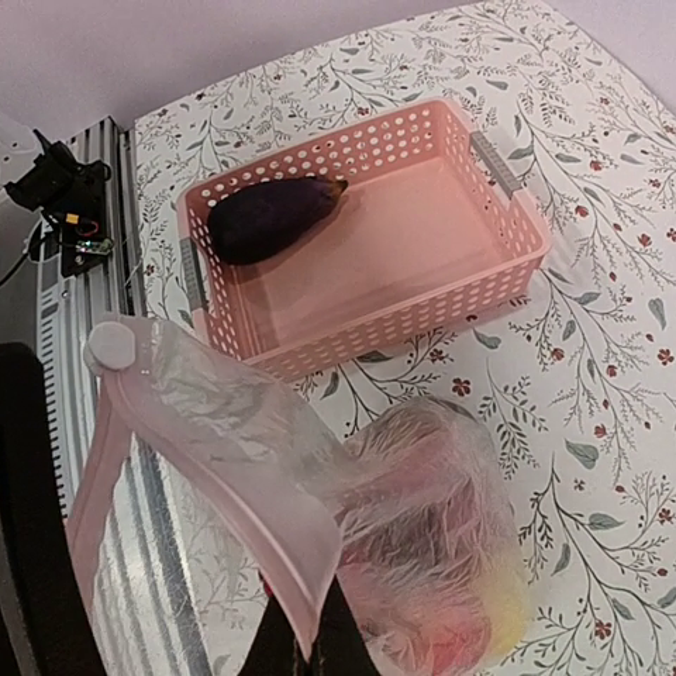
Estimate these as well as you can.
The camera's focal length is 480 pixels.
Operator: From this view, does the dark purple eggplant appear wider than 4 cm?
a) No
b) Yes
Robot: b
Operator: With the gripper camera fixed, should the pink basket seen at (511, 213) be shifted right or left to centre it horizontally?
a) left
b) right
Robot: a
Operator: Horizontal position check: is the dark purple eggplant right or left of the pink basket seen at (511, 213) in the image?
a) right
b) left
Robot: b
